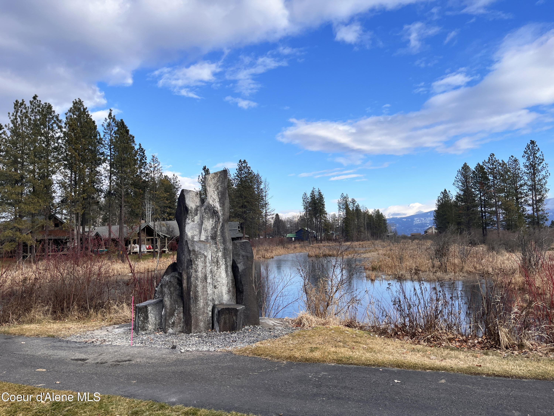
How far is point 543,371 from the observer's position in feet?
14.9

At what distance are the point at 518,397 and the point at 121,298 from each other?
30.9ft

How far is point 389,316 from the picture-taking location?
24.3 ft

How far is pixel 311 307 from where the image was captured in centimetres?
847

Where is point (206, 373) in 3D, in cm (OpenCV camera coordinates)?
(-92, 214, 458)

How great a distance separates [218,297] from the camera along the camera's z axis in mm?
6926

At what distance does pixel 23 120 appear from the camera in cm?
2538

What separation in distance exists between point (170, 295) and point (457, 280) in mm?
13845

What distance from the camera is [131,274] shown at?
62.5 ft

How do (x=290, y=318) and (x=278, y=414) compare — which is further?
(x=290, y=318)

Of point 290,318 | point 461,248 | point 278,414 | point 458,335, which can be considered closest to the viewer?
point 278,414

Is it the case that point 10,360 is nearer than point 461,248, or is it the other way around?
point 10,360

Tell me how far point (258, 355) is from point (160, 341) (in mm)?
1963

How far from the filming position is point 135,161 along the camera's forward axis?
103 ft

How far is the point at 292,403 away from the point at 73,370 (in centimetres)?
309

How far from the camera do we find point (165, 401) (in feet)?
12.2

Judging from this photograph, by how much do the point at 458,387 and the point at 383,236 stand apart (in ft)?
179

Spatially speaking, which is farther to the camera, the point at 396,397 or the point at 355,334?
the point at 355,334

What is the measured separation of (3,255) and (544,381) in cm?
2055

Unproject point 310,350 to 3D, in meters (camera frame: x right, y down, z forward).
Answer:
(0.53, 2.23, 5.54)

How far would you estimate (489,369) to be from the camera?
4.68 meters

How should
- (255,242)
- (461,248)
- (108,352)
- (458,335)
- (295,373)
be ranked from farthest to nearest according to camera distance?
1. (255,242)
2. (461,248)
3. (458,335)
4. (108,352)
5. (295,373)

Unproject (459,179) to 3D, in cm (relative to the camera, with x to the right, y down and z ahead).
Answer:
(2475, -386, 4781)
